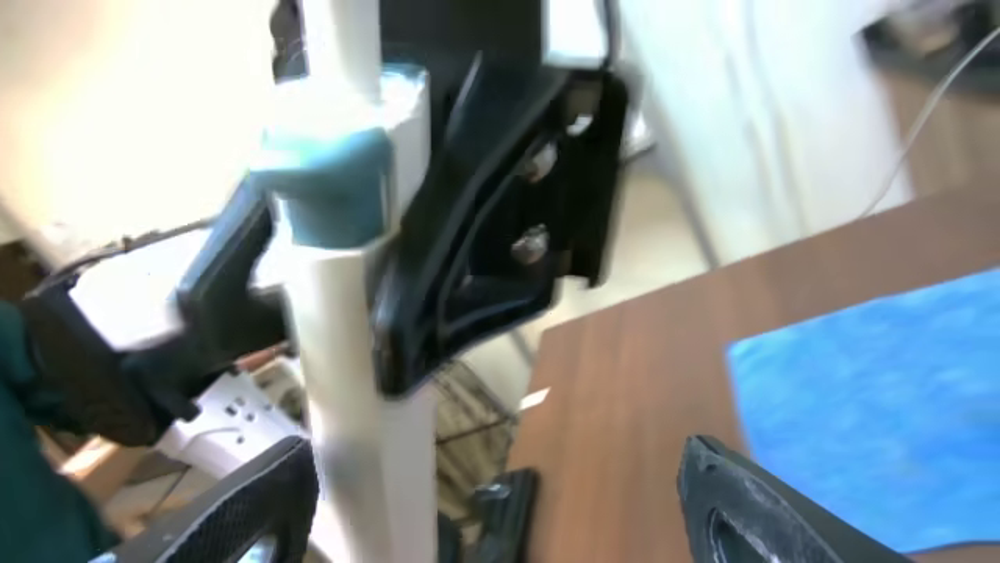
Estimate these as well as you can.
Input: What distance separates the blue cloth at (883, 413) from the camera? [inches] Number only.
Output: 18.4
